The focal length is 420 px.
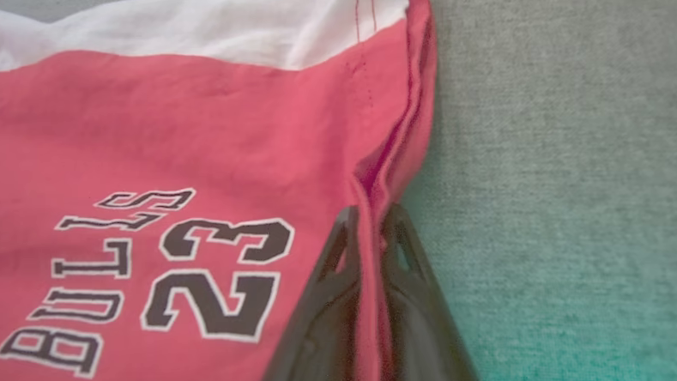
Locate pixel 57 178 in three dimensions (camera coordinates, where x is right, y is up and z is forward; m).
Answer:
(-0.085, 0.004, 0.133)

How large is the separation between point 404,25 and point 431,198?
0.180ft

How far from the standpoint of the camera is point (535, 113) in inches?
4.38

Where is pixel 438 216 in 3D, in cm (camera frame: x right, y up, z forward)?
(2.5, -0.7, 10.4)

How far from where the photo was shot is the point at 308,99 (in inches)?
4.85

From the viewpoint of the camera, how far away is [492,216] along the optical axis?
0.329 ft

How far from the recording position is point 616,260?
0.088 metres

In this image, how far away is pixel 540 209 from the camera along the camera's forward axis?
3.85 inches

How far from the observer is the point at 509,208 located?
10.0 cm

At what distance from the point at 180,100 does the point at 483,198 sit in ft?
0.312

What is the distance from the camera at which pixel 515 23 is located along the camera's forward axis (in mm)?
130

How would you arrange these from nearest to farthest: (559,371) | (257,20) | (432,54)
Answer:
(559,371) < (432,54) < (257,20)

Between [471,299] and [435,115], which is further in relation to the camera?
[435,115]

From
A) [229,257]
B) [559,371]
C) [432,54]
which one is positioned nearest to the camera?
[559,371]

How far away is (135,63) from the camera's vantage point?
14.3 centimetres

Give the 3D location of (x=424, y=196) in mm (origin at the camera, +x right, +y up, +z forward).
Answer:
(22, -2, 108)

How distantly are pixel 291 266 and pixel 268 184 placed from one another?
0.025 metres

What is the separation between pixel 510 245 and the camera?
9.6cm

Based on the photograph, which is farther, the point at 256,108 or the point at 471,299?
the point at 256,108

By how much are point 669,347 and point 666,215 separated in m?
0.029

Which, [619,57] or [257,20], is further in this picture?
[257,20]

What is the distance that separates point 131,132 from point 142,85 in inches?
0.64
